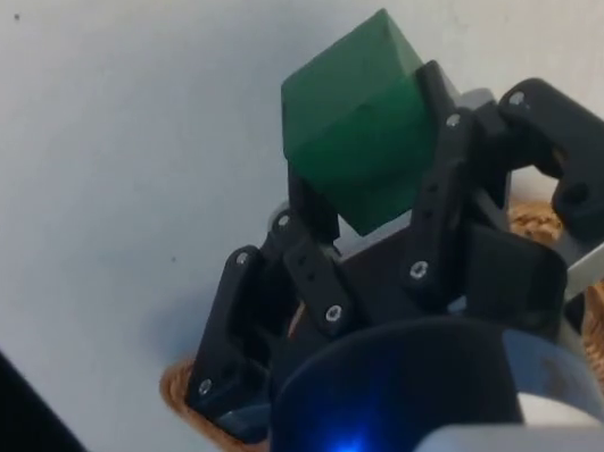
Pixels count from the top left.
Q1. i need the depth for the spot at (147,332)
A) 52.8 cm
B) 33.2 cm
C) 83.7 cm
A1. A

Q2. i need the depth for the spot at (30,371)
A) 120.2 cm
B) 56.7 cm
A2. B

Q3. i need the depth for the spot at (3,147)
A) 22.6 cm
B) 42.1 cm
A3. B

Q4. i need the depth for the spot at (120,279)
A) 325.5 cm
B) 49.1 cm
C) 92.3 cm
D) 173.3 cm
A4. B

